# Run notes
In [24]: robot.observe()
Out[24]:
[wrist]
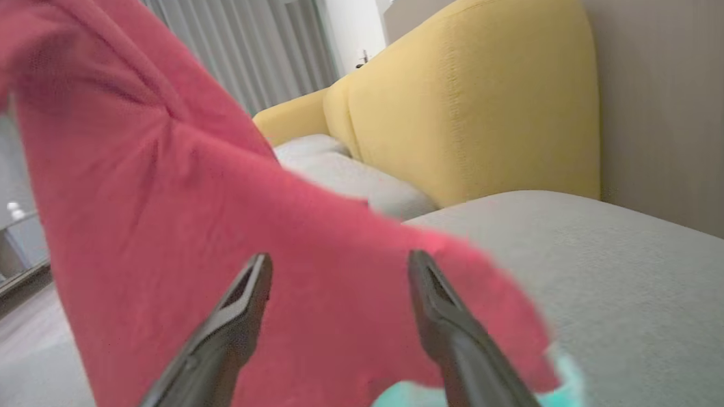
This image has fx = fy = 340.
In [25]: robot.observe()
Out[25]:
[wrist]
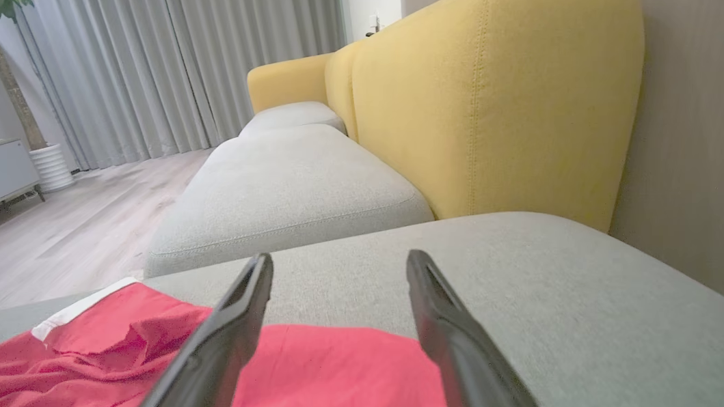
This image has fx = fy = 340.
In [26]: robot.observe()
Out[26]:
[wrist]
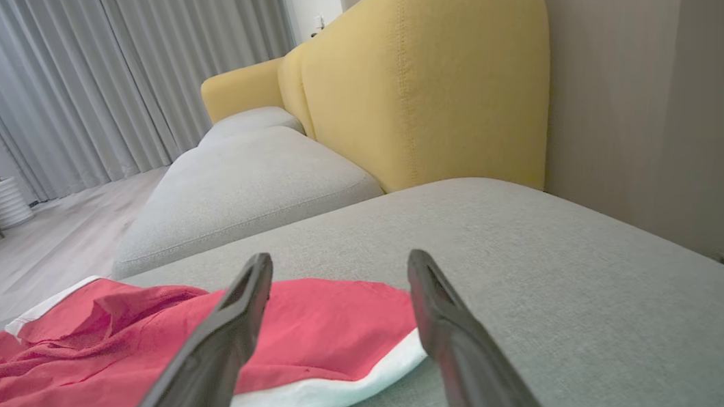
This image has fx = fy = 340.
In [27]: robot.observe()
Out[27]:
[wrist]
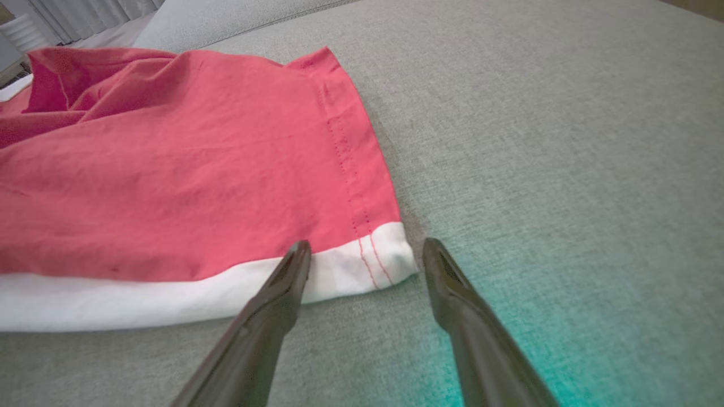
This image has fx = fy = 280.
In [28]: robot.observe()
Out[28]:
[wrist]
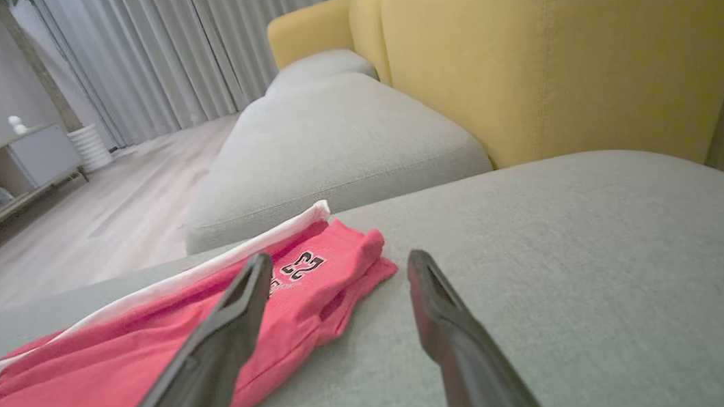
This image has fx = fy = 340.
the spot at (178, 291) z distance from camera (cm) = 26.1
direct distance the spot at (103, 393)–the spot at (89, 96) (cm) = 410.0
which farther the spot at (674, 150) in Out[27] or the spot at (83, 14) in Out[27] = spot at (83, 14) in Out[27]
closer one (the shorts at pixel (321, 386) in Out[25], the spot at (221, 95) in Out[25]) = shorts at pixel (321, 386) in Out[25]
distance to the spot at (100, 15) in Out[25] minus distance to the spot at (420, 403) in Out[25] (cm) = 273.5
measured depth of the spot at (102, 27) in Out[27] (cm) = 257.4
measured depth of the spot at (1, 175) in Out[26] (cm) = 271.2
